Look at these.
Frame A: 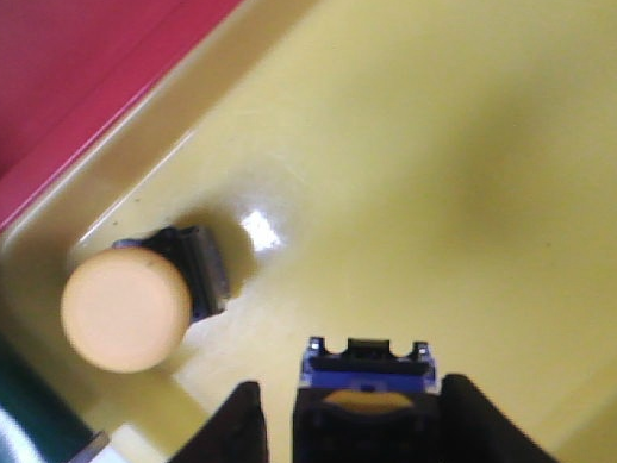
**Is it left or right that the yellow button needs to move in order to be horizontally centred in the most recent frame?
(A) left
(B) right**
B

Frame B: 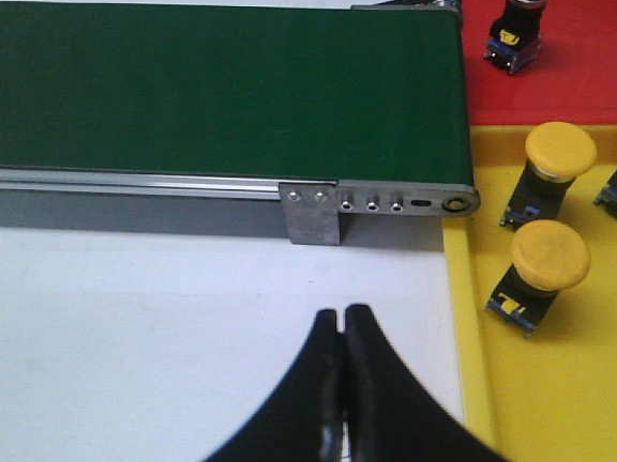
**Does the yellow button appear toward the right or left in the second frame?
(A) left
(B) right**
B

